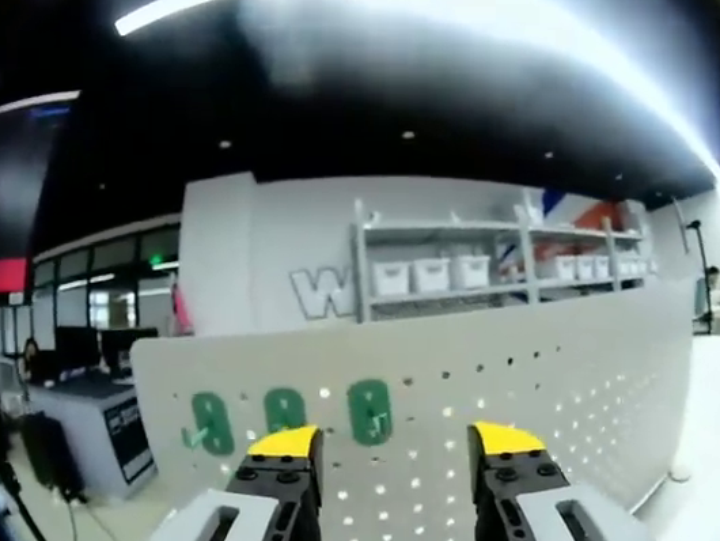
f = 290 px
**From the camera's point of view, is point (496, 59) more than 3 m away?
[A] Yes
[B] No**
B

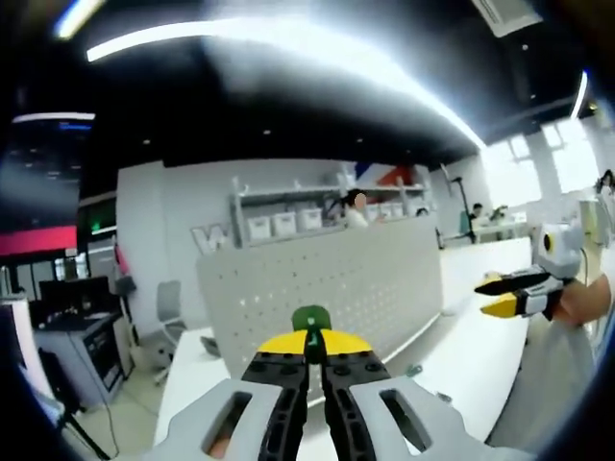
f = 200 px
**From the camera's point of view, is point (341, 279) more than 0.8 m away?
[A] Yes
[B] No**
B

